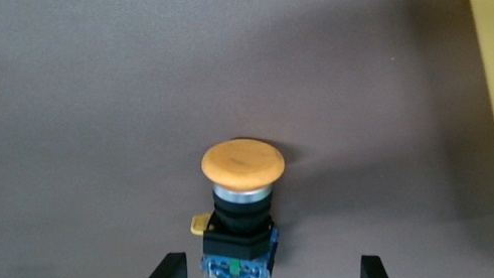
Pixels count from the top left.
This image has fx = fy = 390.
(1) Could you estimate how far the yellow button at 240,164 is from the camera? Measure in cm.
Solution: About 17.4 cm from the camera.
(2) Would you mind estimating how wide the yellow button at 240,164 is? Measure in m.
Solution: Maybe 0.037 m.
